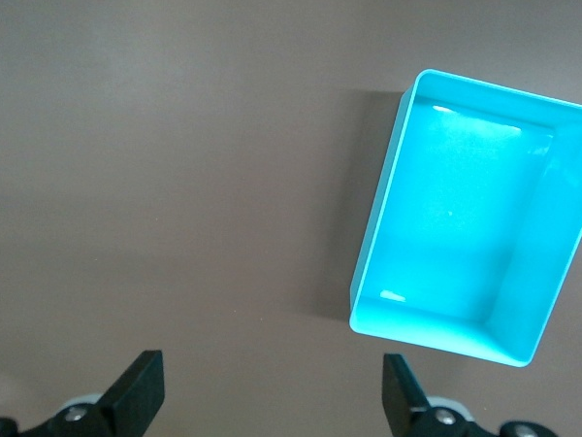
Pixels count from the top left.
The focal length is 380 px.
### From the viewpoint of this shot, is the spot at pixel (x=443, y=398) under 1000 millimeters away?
yes

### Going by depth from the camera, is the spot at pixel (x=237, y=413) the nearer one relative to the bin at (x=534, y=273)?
no

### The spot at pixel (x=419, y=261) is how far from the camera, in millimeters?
551

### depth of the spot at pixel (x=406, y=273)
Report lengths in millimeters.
555

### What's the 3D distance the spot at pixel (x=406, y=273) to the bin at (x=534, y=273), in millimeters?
168

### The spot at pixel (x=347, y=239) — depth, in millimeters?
547

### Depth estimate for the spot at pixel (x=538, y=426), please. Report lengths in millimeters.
94

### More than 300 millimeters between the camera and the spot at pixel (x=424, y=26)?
yes

